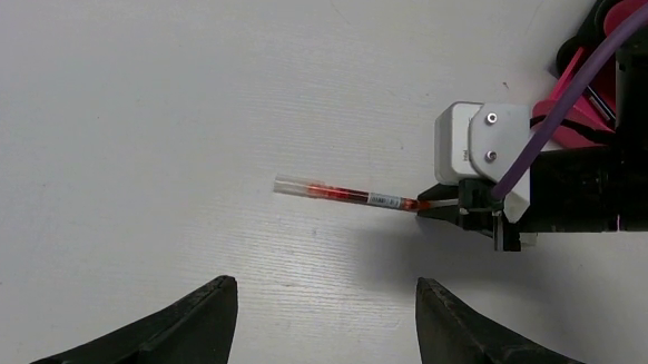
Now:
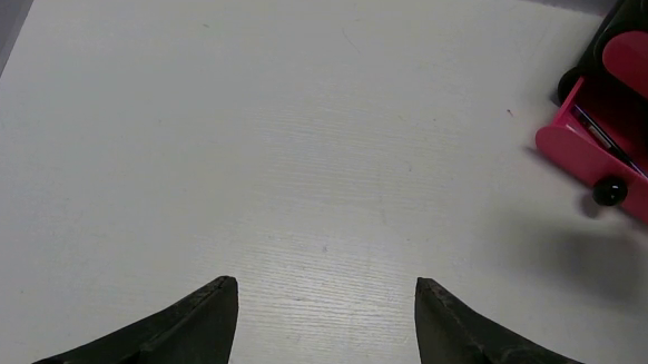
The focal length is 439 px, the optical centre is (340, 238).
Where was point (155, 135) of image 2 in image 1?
[134, 116]
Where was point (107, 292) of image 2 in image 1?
[90, 281]
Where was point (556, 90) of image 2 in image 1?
[554, 61]
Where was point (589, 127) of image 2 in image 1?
[589, 98]
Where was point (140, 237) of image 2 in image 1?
[123, 224]
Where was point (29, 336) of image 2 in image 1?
[11, 329]
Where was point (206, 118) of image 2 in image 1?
[187, 97]
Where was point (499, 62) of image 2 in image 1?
[495, 32]
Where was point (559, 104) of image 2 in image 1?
[557, 75]
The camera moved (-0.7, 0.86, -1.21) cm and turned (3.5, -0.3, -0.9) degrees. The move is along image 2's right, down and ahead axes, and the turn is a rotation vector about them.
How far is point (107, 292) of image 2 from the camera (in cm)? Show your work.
Same point in image 1: (90, 281)
Lens distortion: small
Corrected for the turn = (90, 281) rotated by (-3.5, 0.3, 0.9) degrees = (90, 304)
Disparity in x = 90 − 107 = -17 px
Pixels from centre = 90 − 340 = -250 px
Depth = (focal length × move right − pixels from centre × move ahead) ÷ disparity = (439 × (-0.7) − (-250) × (-1.21)) ÷ (-17) = (-307.3 − 302.5) ÷ (-17) = -609.8 ÷ (-17) = 35.9 cm
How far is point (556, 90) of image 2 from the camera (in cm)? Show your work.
Same point in image 1: (554, 61)
Lens distortion: small
Corrected for the turn = (554, 61) rotated by (-3.5, 0.3, 0.9) degrees = (555, 94)
Disparity in y = 94 − 90 = 4 px, too small to triangulate
Estimated depth ≈ 49.6 cm
